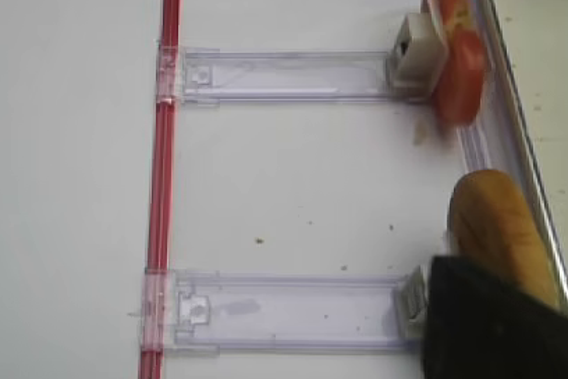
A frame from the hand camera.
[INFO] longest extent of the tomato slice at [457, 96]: 4.6 centimetres.
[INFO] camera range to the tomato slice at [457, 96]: 32.8 centimetres.
